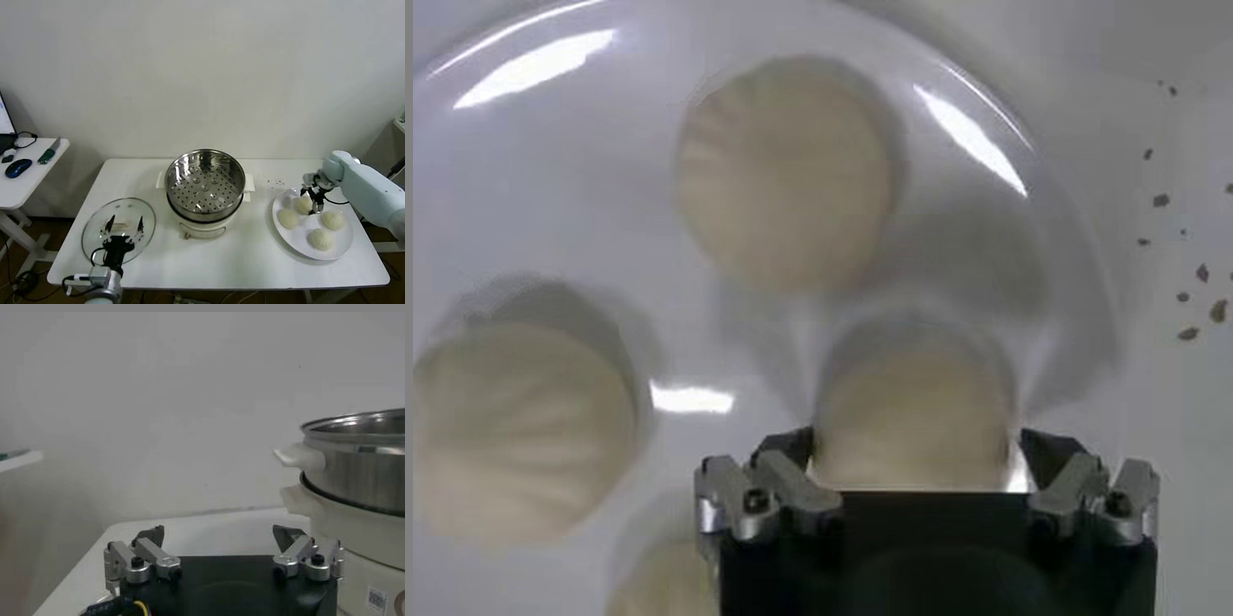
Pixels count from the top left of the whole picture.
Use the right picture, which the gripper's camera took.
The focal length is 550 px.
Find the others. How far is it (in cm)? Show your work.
Pixel: (507, 427)
Opposite edges: (421, 519), (590, 351)
Size in the image = √((590 - 421)² + (519 - 351)²) = 238 px
Physical size ≈ 9.3 cm
Distance from the camera = focal length × physical size / size in the image = 550 × 9.3 / 238 = 21.5 cm
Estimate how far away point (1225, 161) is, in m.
0.256
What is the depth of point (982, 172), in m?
0.225
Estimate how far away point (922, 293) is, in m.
0.237
